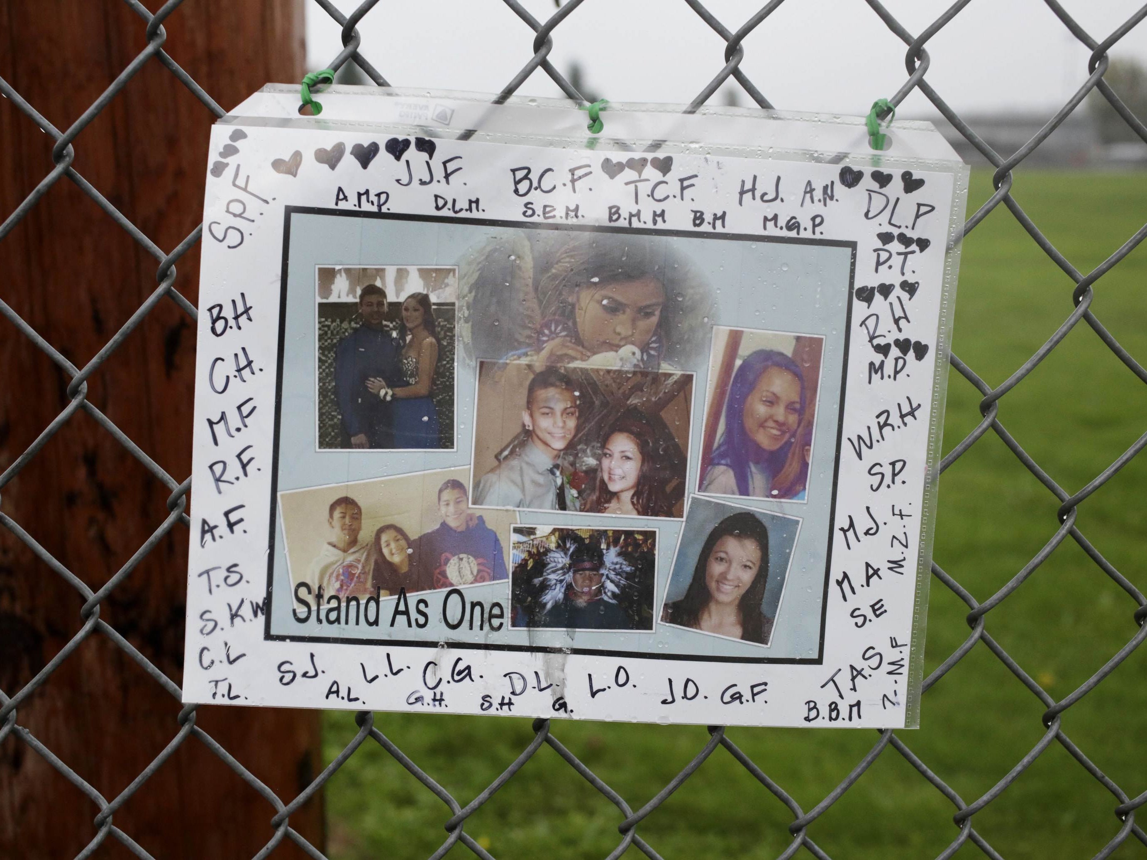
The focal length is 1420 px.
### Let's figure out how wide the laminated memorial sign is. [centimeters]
About 28.5 cm.

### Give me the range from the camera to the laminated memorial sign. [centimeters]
The camera is 53.6 cm from the laminated memorial sign.

